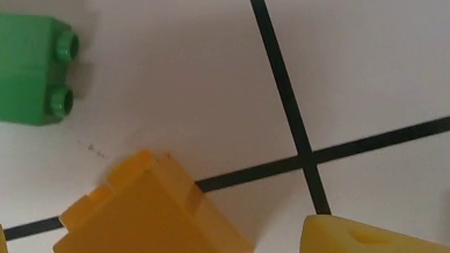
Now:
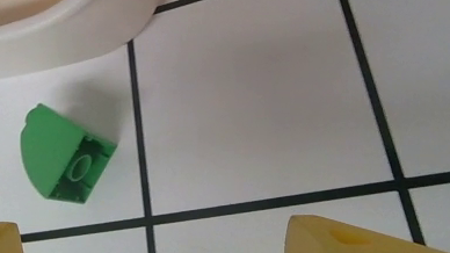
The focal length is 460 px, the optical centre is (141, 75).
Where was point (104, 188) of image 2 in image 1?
out of view
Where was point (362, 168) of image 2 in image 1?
out of view
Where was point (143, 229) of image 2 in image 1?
out of view
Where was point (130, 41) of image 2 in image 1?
out of view
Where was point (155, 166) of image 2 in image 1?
out of view
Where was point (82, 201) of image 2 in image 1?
out of view
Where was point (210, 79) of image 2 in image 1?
out of view
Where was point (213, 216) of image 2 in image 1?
out of view
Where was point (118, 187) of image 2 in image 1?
out of view
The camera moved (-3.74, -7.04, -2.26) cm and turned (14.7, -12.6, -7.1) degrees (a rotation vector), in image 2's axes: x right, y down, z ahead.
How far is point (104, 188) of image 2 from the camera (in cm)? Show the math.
Same point in image 1: out of view, so can't triangulate
Depth by eye ≈ 21.0 cm
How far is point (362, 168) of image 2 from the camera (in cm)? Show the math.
Same point in image 1: out of view, so can't triangulate
Depth by eye ≈ 17.2 cm
